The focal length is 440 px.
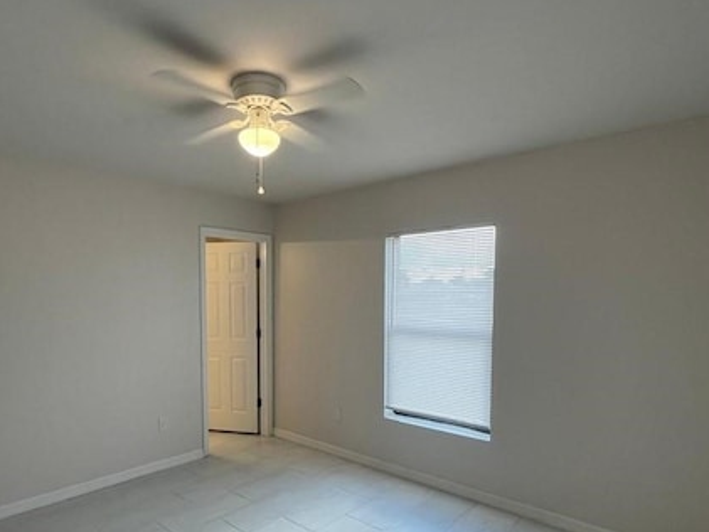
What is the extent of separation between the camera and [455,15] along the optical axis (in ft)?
5.30

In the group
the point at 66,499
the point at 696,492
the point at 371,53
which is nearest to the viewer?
the point at 371,53

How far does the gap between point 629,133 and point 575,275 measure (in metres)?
0.83

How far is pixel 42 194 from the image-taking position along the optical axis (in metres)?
2.97

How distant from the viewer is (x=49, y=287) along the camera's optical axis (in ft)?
9.70

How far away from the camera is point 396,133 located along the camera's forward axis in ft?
8.85

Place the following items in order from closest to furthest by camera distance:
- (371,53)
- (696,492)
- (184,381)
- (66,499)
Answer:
(371,53), (696,492), (66,499), (184,381)

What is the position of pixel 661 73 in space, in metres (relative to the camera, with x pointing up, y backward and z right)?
(0.78, -2.06, 1.26)

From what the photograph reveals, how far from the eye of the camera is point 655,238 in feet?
8.56

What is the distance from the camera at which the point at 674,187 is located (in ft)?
8.48

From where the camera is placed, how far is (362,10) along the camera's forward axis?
156 centimetres

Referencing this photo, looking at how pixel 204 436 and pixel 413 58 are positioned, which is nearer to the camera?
pixel 413 58

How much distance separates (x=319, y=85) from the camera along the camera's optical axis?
2.06 meters

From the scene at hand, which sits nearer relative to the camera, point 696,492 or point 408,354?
point 696,492

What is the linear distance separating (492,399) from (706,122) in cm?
195

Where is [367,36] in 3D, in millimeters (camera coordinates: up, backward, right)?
(814, -1708, 35)

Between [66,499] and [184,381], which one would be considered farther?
[184,381]

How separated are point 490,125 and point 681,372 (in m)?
1.70

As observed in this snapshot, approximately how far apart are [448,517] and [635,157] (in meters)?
2.48

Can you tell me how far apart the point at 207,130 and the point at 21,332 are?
6.30 ft

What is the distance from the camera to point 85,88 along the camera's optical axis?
199 cm

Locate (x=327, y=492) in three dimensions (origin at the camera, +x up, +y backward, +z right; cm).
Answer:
(-174, -313, -22)

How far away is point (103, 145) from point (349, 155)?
62.2 inches
